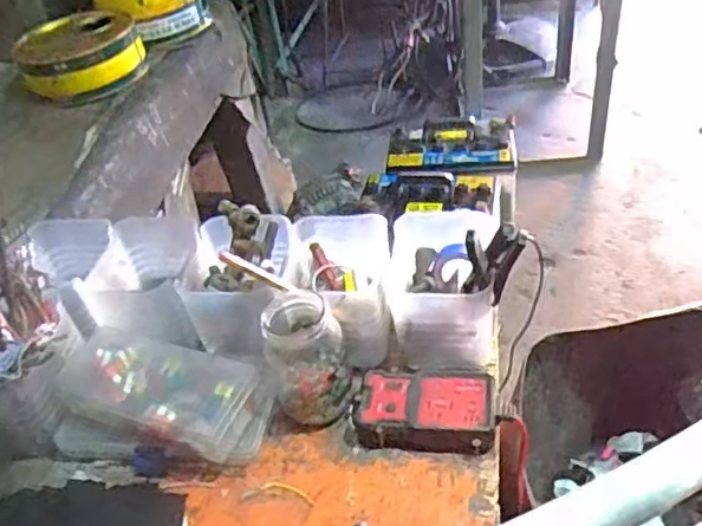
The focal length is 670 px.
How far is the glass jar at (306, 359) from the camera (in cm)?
54.3
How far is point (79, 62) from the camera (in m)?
0.91
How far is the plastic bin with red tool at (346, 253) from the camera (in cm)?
60.3
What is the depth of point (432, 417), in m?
0.52
